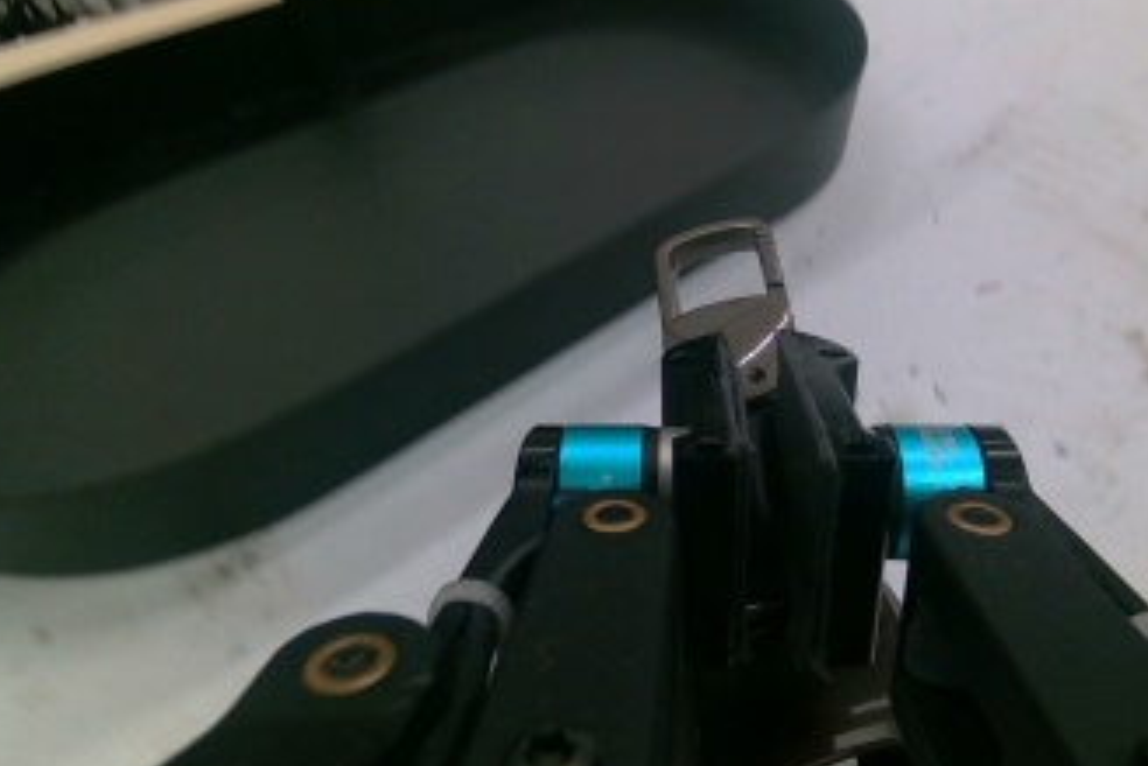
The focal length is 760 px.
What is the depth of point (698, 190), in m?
0.187
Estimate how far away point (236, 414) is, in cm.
17.7
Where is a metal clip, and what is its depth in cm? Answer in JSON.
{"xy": [750, 316], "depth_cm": 13.7}
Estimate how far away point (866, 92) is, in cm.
27.8
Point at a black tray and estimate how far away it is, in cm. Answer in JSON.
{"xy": [313, 208], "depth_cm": 22.2}
